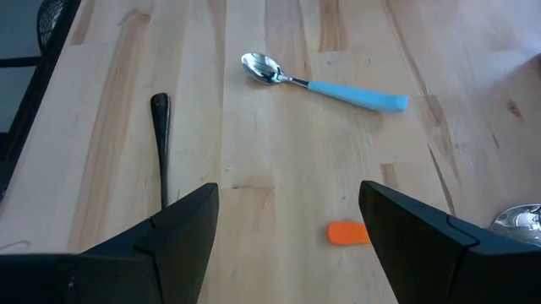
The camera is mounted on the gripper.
How far is point [211, 58] from where the picture was taken?
(1) 0.287 meters (2) 0.525 meters
Answer: 1
Where along the depth axis is point [431, 96], counting from the camera?
(1) 0.250 meters (2) 0.125 meters
Answer: 1
Work out how far point [333, 47] is from the camera's viewpoint.
(1) 0.284 meters (2) 0.151 meters
Answer: 1
How far is point [81, 105] away from point [431, 96]?
(1) 0.038 meters (2) 0.078 meters (3) 0.335 meters (4) 0.162 meters
Answer: 3
Depth check: is point [81, 105] in front of point [529, 128] from the camera's point of view?
(1) No (2) Yes
Answer: 1
For this image, determine the depth of point [25, 37].
(1) 1.538 meters (2) 0.702 meters
Answer: 1
Could you estimate how far point [475, 142] is from the camera?
(1) 0.117 meters (2) 0.445 meters (3) 0.228 meters (4) 0.060 meters
Answer: 3
